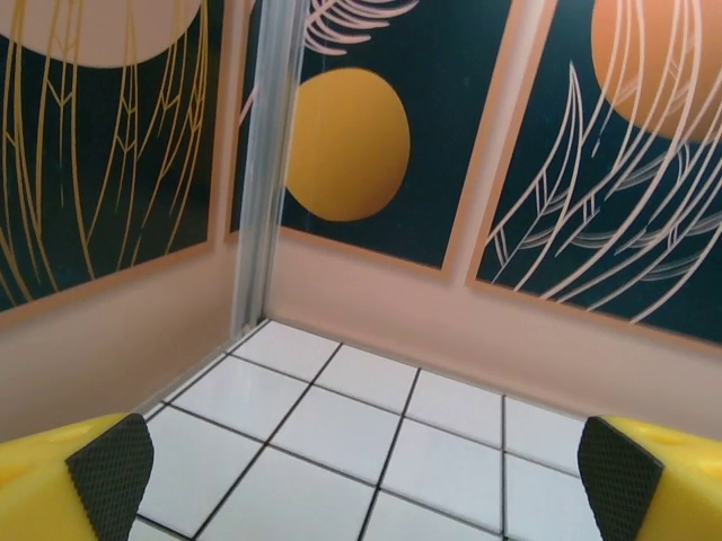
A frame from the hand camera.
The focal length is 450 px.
Input: From this vantage point, how far off is the metal post seen at (265,158)? Answer in a sentence.
Output: Relative to the camera, the metal post seen at (265,158) sits at a depth of 529 mm.
Input: Which one's further back, pixel (476,244) or pixel (211,26)? Answer in a sentence.
Output: In this photo, of pixel (476,244) and pixel (211,26), the more distant one is pixel (476,244).
Input: So is pixel (393,514) further from the camera than 700 mm, would you say?
Output: nope
Input: Work out how far pixel (398,28) is from the camera's viewpoint. Answer in a sentence.
Output: Looking through the camera, pixel (398,28) is about 477 mm away.
